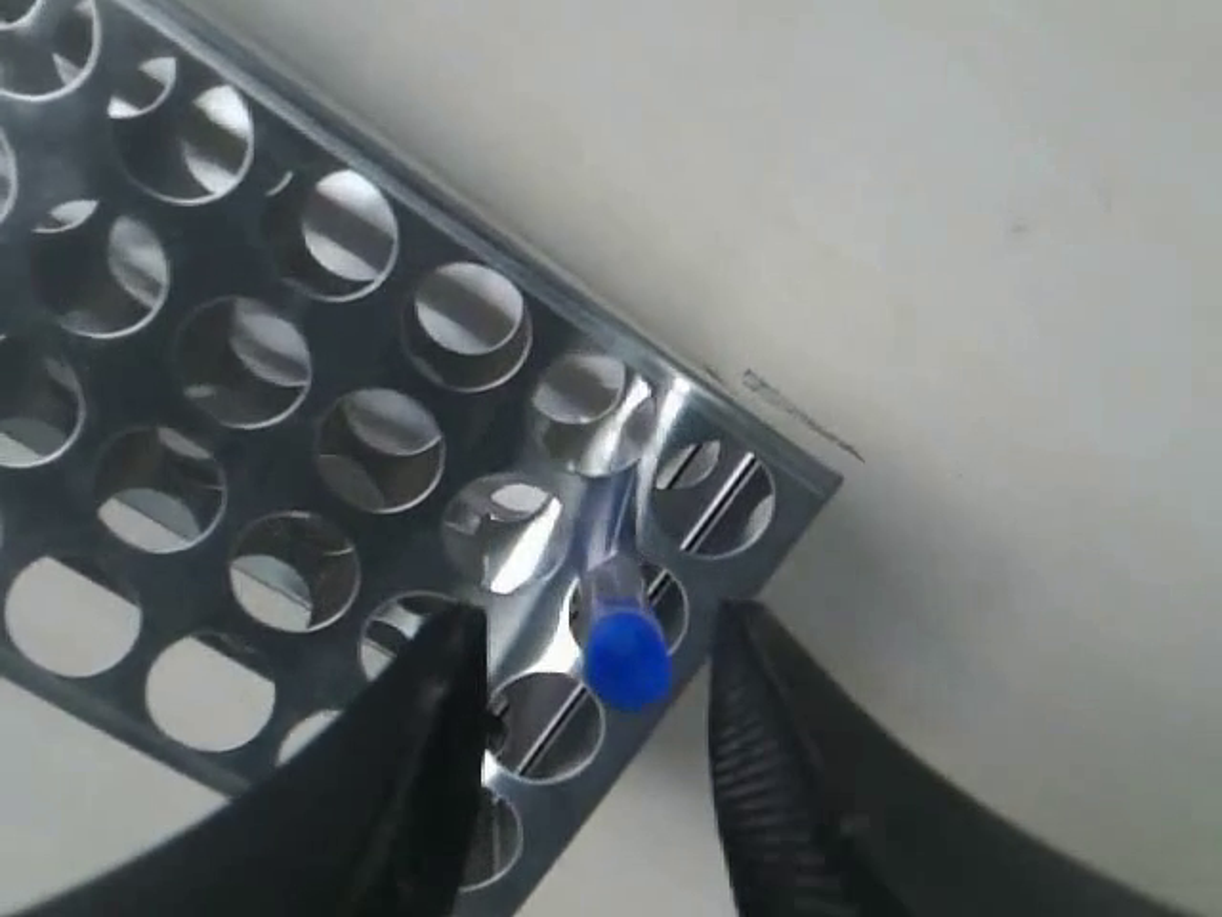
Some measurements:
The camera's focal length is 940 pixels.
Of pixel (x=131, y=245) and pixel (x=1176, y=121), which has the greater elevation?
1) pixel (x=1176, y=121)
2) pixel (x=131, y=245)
2)
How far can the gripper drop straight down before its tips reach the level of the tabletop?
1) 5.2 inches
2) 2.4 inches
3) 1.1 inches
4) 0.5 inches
1)
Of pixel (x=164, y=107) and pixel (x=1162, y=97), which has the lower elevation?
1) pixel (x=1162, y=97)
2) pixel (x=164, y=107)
1)
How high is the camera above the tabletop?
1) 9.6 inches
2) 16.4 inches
1)
